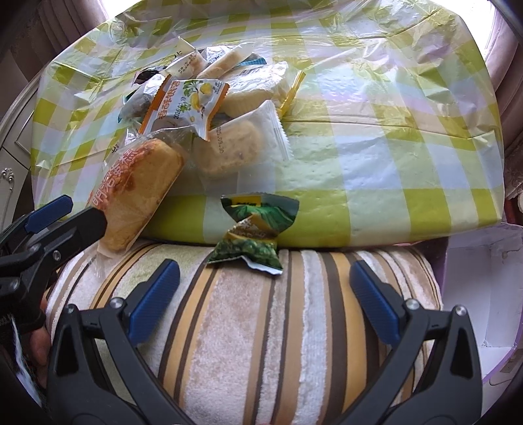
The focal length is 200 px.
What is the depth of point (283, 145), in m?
0.136
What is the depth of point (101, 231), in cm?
8.5
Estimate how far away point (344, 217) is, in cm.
14.4
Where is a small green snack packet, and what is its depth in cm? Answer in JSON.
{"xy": [262, 216], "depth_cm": 12.1}
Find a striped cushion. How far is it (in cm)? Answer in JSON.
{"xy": [244, 347], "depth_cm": 7.6}
